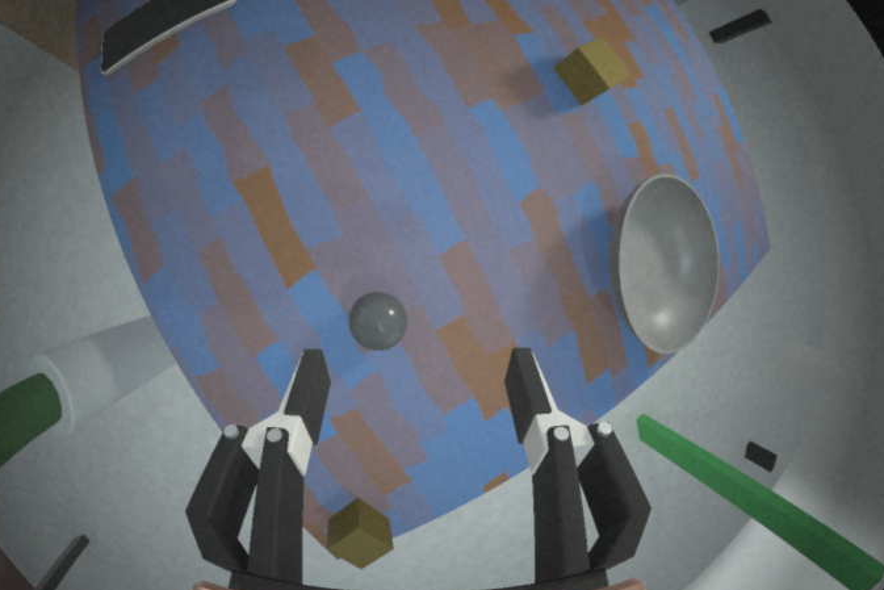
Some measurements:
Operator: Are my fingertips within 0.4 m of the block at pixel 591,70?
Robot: yes
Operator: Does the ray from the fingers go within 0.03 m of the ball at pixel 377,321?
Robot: no
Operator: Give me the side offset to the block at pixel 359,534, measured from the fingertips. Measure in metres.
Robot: left 0.046 m
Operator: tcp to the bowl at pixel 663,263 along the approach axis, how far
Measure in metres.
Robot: about 0.166 m
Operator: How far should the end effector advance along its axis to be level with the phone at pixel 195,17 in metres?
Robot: about 0.207 m
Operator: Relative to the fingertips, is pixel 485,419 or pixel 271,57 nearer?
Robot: pixel 485,419
